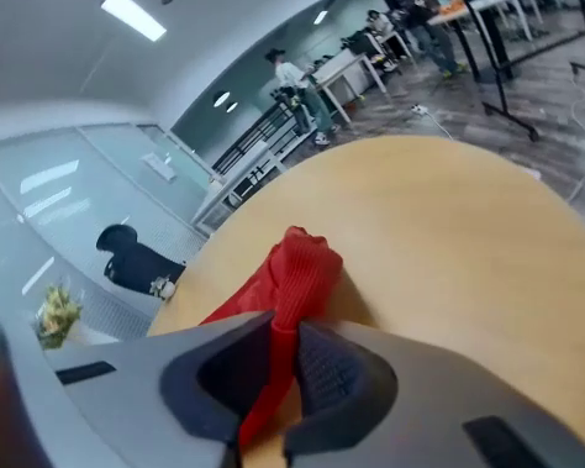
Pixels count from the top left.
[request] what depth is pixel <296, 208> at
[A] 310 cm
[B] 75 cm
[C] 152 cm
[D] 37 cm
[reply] [D] 37 cm
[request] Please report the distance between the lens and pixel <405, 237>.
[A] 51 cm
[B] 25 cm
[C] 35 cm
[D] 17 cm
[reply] [D] 17 cm
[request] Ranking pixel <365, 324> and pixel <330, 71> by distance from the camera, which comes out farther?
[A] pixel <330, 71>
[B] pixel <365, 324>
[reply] [A] pixel <330, 71>
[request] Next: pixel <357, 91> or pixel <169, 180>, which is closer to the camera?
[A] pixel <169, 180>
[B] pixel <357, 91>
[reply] [A] pixel <169, 180>
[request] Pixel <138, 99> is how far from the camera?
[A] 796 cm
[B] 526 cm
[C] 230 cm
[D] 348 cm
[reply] [C] 230 cm
